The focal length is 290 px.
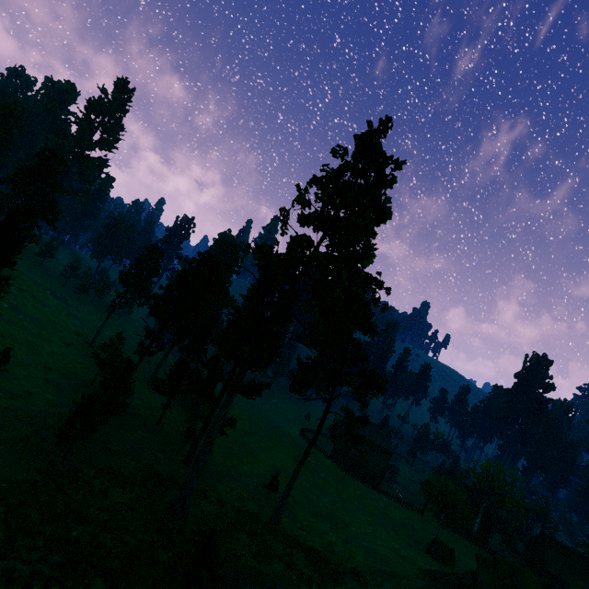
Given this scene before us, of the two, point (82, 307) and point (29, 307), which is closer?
point (29, 307)

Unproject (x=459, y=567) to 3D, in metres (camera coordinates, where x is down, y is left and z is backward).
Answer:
(38.39, -23.24, -41.44)

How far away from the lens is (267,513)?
33906 mm

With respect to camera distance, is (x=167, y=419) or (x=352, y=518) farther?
(x=167, y=419)

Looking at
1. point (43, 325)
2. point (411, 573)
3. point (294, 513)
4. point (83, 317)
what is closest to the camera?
point (411, 573)

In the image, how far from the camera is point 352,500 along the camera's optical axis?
172 ft

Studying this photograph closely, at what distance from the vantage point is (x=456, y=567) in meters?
40.9

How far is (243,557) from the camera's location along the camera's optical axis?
23672 mm

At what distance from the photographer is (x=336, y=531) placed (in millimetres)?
37594

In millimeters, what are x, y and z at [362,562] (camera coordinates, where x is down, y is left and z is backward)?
(28026, -7066, -30766)

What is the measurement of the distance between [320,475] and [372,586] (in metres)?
30.4

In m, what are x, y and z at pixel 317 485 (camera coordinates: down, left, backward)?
(33.58, -4.13, -51.78)

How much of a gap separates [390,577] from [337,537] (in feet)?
26.3

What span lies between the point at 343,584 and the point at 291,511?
14.0 meters

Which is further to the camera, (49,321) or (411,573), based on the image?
(49,321)

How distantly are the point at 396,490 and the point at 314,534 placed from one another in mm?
52217

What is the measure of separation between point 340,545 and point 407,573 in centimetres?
703

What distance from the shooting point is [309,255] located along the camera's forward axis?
84.3 feet

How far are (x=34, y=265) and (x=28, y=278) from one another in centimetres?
1420

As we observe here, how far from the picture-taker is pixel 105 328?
243 ft

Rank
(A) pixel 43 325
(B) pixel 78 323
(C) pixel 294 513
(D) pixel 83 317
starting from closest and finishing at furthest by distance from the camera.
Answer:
(C) pixel 294 513, (A) pixel 43 325, (B) pixel 78 323, (D) pixel 83 317

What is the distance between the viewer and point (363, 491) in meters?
57.5

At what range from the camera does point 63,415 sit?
105 ft
